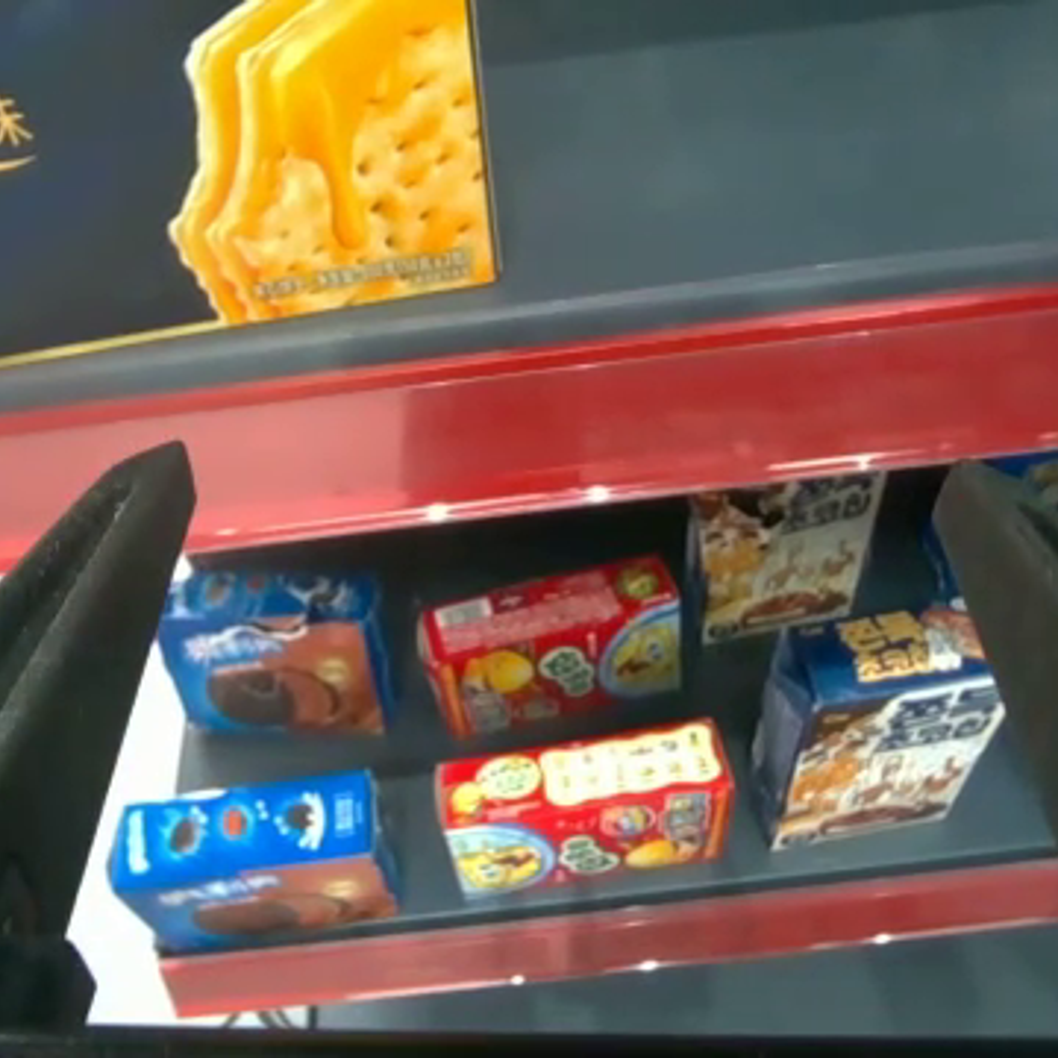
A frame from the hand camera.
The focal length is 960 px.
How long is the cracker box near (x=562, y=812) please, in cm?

14.0 cm

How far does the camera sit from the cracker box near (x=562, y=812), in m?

0.463 m

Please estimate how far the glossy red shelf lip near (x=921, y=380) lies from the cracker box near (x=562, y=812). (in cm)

29.5 cm

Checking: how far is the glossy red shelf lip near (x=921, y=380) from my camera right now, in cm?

23.1 cm

